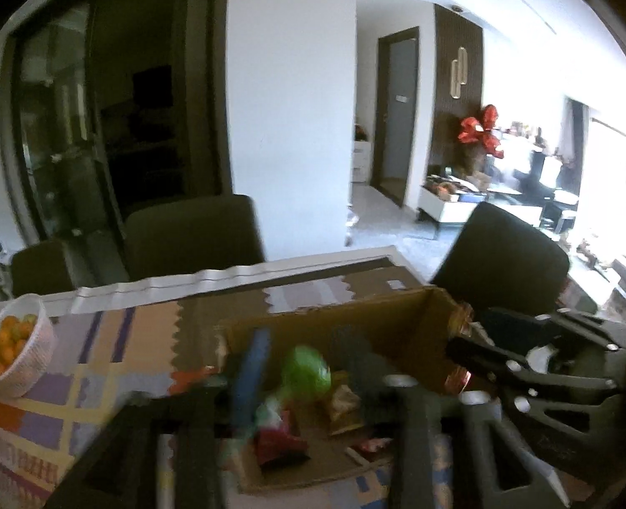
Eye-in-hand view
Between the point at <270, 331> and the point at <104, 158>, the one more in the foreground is the point at <270, 331>.
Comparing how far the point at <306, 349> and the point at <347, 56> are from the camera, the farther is the point at <347, 56>.
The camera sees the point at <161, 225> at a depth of 57.4 centimeters.
